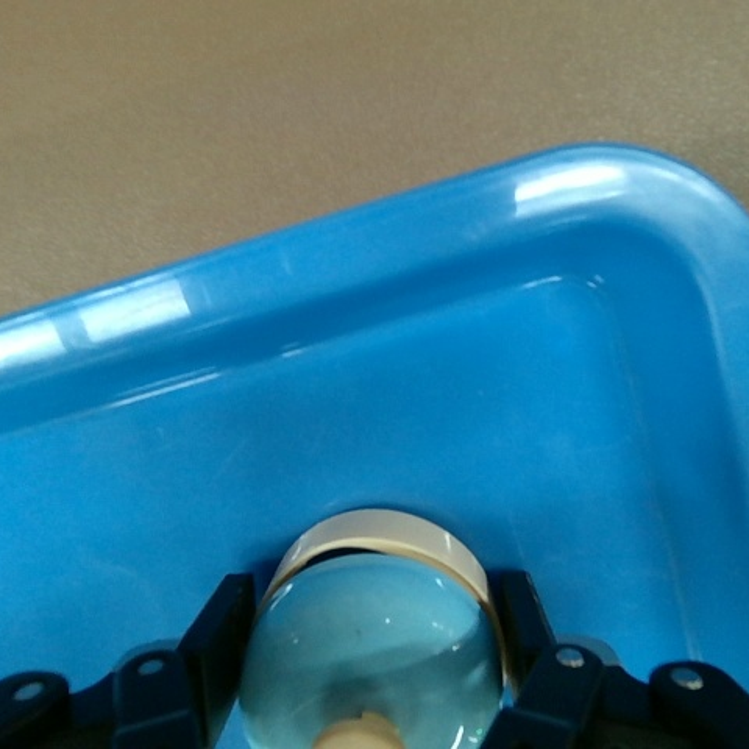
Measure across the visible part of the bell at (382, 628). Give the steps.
Physical span ≈ 5.4 cm
Opposite edges: (255, 628), (500, 628)
Span in the image = 500 - 255 = 245 px
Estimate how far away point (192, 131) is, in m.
0.139
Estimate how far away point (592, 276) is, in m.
0.134
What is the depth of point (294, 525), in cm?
15.3
